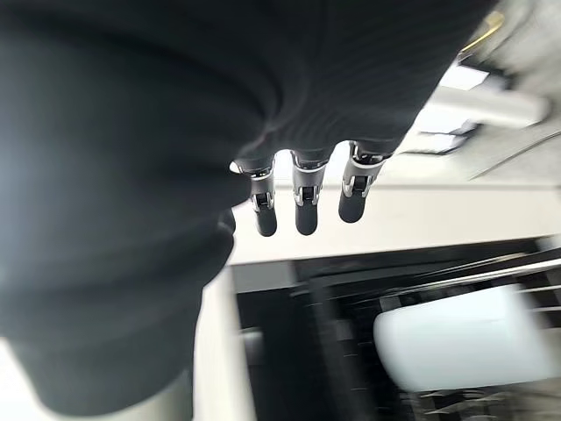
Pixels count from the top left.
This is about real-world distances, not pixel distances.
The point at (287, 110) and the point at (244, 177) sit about 0.9 inches from each other.
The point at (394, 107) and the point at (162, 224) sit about 2.9 inches from each other.
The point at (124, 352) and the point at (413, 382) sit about 11.8 inches from each other.
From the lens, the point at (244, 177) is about 3.1 inches away.
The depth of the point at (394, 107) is 3.2 inches.
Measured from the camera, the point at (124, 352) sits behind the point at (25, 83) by 1.0 inches.
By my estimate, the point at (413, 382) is 10.8 inches from the camera.
